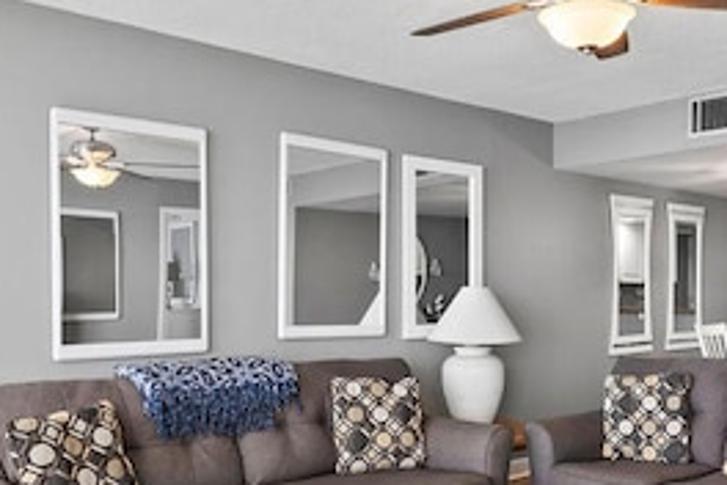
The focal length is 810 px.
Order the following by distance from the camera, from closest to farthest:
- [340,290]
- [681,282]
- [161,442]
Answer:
[161,442]
[340,290]
[681,282]

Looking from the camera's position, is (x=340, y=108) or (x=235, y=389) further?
(x=340, y=108)

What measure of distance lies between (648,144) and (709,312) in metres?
2.65

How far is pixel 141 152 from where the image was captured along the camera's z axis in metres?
4.05

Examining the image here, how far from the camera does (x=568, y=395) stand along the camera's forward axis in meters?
5.67

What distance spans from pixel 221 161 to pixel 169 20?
68 centimetres

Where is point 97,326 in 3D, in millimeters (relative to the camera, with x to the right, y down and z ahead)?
(-1128, 388, 3882)

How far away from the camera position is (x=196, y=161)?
419cm

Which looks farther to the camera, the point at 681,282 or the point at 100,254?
the point at 681,282

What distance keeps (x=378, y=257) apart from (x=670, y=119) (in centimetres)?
197

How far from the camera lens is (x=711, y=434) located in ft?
11.3

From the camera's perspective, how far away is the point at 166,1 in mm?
3689

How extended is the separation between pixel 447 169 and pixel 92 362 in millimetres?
2289

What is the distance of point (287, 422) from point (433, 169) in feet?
6.29

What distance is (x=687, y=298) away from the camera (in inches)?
263

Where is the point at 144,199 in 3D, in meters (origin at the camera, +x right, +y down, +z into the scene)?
(-0.95, -0.18, 4.03)

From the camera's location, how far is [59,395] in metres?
3.38

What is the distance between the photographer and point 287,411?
150 inches

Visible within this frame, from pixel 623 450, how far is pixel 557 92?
86.6 inches

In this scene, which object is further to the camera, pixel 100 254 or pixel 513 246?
pixel 513 246

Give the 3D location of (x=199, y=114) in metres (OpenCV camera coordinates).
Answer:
(-0.74, -0.60, 4.23)

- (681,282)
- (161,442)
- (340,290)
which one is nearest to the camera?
(161,442)

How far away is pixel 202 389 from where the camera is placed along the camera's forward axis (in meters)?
3.60
